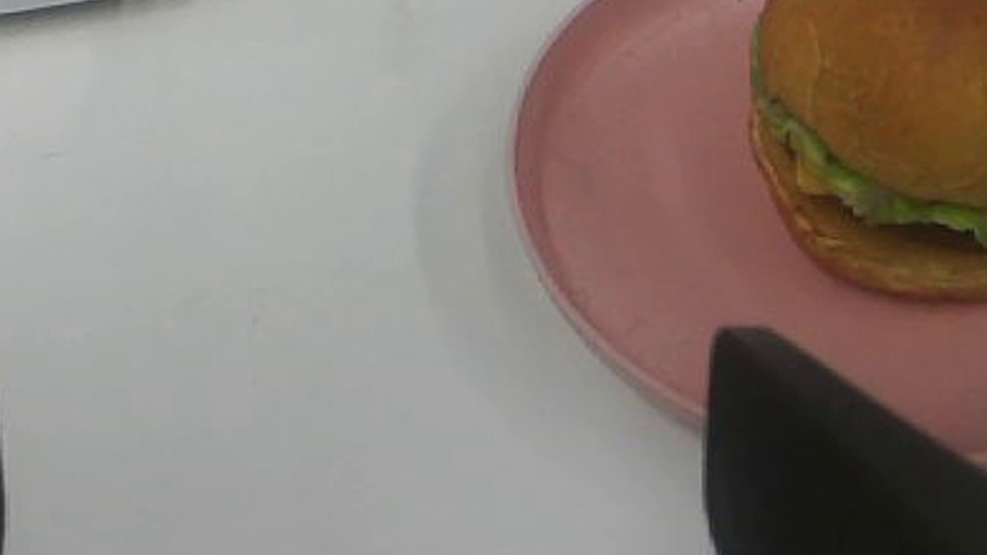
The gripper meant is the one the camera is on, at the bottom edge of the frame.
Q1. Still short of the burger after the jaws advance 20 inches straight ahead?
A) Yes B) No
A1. B)

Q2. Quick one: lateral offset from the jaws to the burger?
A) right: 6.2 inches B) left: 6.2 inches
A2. A)

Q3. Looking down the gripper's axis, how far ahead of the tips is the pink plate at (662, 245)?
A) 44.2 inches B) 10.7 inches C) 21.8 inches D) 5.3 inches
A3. B)

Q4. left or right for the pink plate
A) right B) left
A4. A)

